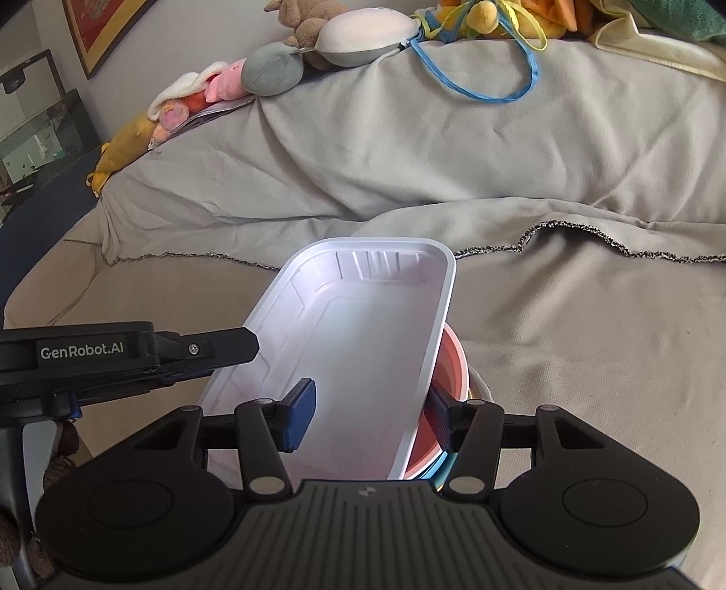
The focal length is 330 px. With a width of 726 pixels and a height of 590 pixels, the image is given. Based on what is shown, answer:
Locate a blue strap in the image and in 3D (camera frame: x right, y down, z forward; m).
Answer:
[501, 100], at (0.183, -0.281, 0.376)

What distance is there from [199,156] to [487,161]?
0.648m

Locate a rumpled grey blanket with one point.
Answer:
[544,317]

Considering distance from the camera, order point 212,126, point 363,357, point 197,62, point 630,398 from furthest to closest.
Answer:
1. point 197,62
2. point 212,126
3. point 630,398
4. point 363,357

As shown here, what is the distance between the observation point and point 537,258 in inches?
15.50

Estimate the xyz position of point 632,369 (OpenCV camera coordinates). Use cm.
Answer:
(25.7, 6.2, 25.1)

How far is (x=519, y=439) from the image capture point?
8.3 centimetres

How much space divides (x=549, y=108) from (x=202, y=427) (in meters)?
0.504

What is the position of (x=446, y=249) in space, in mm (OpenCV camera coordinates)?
(44, -31, 185)

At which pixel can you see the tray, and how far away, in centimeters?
(363, 327), 19.9 centimeters

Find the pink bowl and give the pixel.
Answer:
(453,363)

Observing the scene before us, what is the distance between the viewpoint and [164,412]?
15.85 inches

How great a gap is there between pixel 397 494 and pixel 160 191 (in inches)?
41.45

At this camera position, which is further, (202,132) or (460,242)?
(202,132)

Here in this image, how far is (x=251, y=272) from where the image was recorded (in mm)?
589

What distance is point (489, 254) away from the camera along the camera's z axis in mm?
426

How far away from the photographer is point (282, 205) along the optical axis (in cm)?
67.4

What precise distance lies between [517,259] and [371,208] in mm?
272

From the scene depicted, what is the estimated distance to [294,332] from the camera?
208 mm

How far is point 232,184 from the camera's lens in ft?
2.285

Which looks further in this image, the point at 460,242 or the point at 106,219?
the point at 106,219
